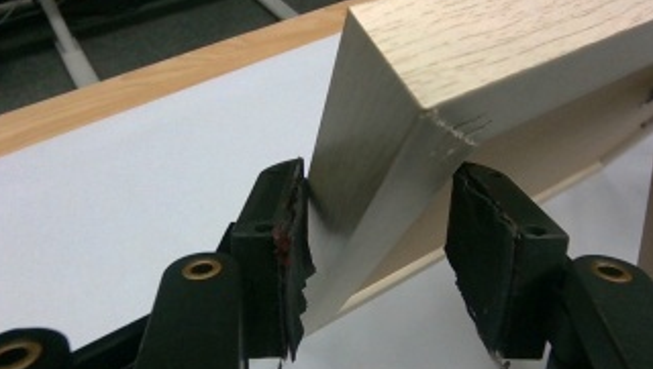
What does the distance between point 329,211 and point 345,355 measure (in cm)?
13.0

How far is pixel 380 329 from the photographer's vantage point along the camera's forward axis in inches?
9.21

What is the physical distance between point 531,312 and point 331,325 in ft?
0.567

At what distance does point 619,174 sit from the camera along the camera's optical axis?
1.015 ft

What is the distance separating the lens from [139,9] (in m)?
1.815

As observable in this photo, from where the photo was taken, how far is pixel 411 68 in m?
0.075

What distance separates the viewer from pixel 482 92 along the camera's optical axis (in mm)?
77

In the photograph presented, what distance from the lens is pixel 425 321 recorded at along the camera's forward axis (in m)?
0.237

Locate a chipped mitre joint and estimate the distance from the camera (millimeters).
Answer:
(454, 127), 83 millimeters

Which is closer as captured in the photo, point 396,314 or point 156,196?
point 396,314

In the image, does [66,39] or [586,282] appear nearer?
[586,282]

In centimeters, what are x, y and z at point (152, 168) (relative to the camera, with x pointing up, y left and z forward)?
(1.1, 12.2, 31.4)

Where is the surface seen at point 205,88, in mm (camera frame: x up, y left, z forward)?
(81, 102, 377)

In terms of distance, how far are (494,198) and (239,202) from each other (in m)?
0.228

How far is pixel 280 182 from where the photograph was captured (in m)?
0.097

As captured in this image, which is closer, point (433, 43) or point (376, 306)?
point (433, 43)

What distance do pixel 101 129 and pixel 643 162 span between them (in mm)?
407

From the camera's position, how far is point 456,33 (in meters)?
0.081
